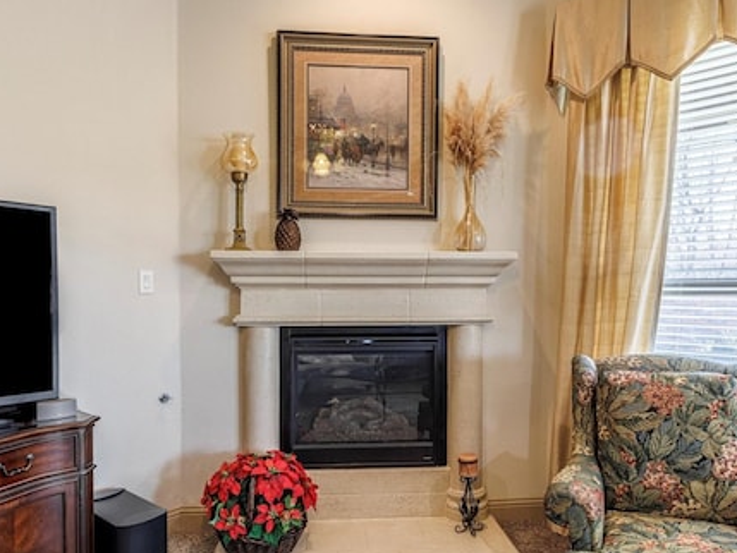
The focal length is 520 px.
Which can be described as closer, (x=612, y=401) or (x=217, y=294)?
(x=612, y=401)

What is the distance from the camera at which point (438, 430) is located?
2.83m

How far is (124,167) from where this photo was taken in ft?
8.44

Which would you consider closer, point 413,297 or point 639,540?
point 639,540

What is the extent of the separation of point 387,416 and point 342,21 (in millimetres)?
2172

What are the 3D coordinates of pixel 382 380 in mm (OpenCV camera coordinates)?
(74, 579, 2850)

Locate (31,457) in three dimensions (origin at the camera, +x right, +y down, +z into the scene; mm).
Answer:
(-1204, 649, 1817)

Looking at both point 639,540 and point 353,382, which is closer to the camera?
point 639,540

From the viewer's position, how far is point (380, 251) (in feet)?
9.24

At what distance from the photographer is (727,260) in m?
2.44

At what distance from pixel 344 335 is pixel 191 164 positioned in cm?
122

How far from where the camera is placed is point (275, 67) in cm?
282

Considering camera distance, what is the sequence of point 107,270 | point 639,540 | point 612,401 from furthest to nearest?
point 107,270
point 612,401
point 639,540

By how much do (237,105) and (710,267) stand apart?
2507 millimetres

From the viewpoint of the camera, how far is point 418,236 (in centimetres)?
287

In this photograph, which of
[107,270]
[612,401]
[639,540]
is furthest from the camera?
[107,270]

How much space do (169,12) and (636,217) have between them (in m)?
2.58

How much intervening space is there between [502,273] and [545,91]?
3.39 ft

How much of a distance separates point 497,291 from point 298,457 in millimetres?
1422

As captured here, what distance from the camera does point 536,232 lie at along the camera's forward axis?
2.91 metres

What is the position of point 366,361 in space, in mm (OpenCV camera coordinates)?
(-11, 472, 2840)

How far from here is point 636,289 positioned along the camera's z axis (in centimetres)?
251

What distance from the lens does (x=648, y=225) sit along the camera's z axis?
8.20 feet
